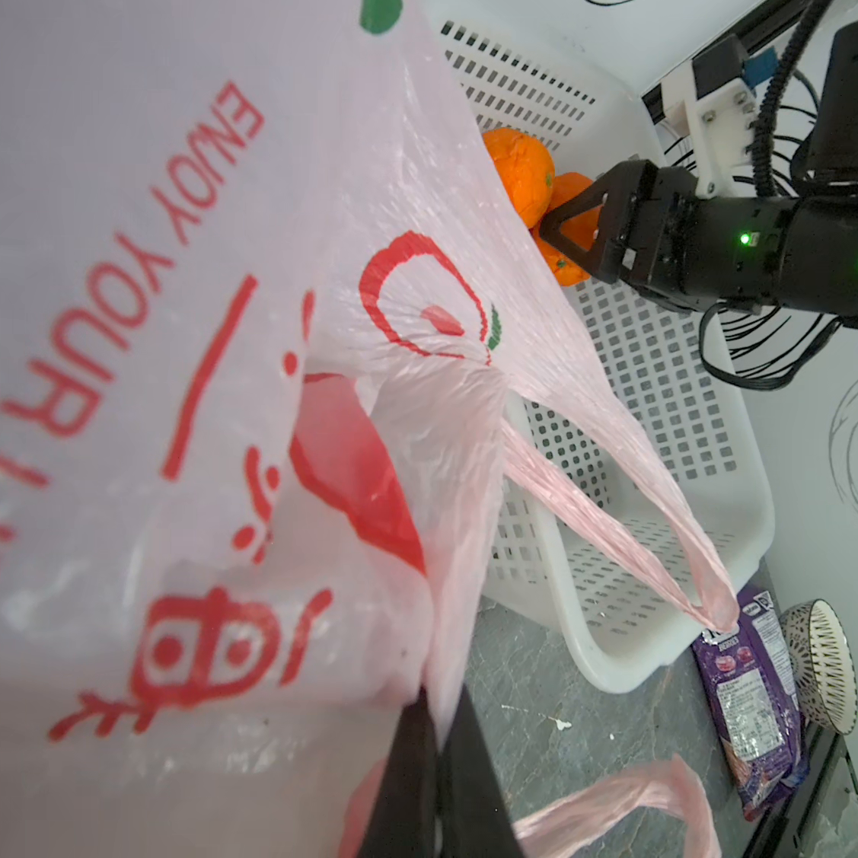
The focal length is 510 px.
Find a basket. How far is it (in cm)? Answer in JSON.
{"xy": [812, 627], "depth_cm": 49.1}
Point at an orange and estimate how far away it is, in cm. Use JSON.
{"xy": [523, 158], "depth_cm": 33.9}
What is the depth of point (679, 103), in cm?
33.8
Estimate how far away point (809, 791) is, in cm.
52.3
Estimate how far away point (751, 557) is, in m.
0.34
